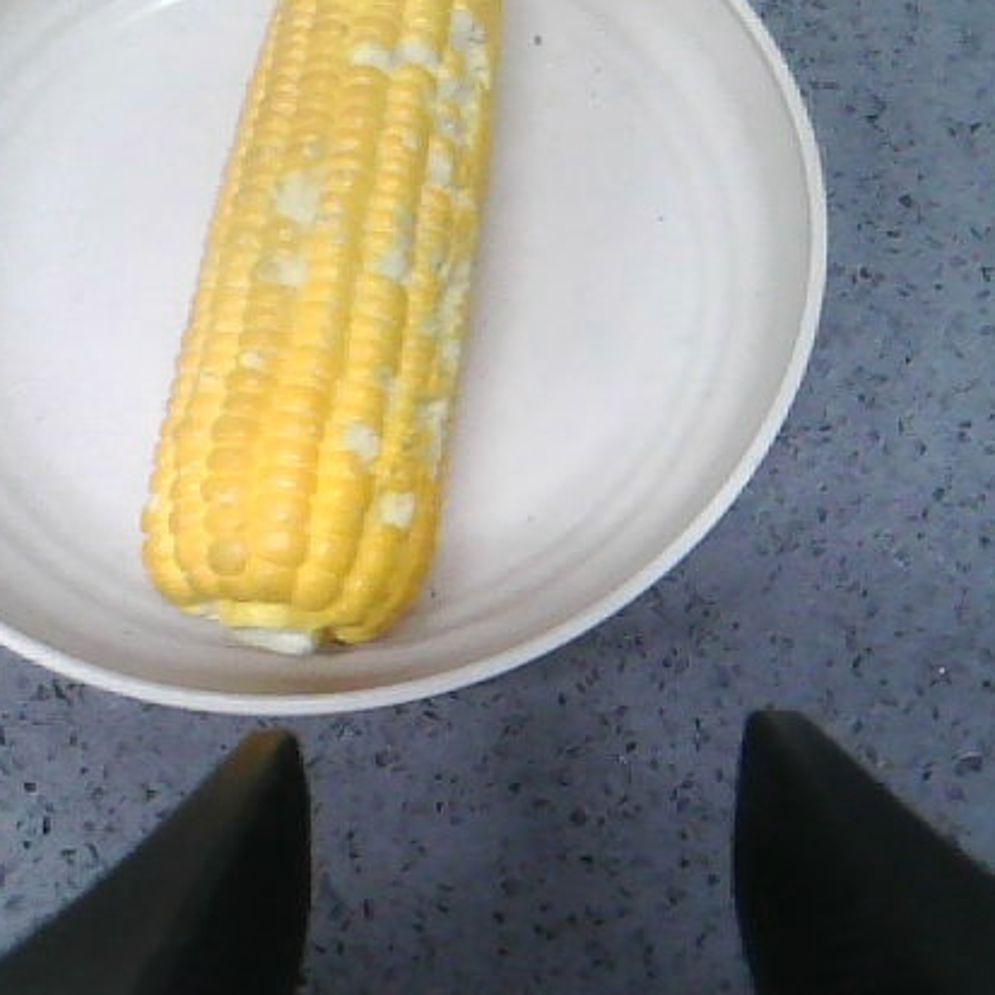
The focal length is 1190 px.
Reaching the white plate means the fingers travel 4 inches left, 2 inches up and 6 inches forward.
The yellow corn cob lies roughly 3 inches from the fingertips.
